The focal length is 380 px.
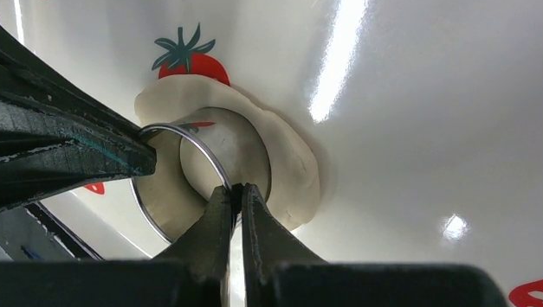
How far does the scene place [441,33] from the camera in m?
0.12

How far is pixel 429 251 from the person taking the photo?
0.14 m

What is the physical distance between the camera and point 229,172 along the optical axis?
0.472 ft

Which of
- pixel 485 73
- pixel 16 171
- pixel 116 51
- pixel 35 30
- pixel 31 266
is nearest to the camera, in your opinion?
pixel 31 266

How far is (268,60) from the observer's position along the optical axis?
14.9 cm

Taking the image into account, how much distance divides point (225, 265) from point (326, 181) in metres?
0.09

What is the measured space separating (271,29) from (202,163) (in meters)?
0.07

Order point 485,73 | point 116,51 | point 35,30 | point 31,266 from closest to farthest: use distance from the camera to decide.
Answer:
point 31,266
point 485,73
point 116,51
point 35,30

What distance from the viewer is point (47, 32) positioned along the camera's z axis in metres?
0.22

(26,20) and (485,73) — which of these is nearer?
(485,73)

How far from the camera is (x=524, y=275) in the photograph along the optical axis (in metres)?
0.13

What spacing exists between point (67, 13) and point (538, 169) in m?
0.23

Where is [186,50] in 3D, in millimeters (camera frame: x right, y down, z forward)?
(-39, -48, 169)

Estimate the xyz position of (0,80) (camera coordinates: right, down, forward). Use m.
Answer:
(-0.087, -0.023, 0.112)

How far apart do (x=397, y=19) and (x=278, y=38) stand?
44 mm

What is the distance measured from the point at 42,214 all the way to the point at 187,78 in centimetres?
26.3

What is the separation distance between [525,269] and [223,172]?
0.11 m

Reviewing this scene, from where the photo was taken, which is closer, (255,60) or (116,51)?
(255,60)

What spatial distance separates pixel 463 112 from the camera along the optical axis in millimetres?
120

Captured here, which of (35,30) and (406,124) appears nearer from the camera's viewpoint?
(406,124)

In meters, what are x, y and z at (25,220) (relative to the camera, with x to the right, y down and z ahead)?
(-0.252, 0.069, 0.363)

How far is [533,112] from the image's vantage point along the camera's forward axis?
111 millimetres

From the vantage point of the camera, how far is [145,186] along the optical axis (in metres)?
0.17
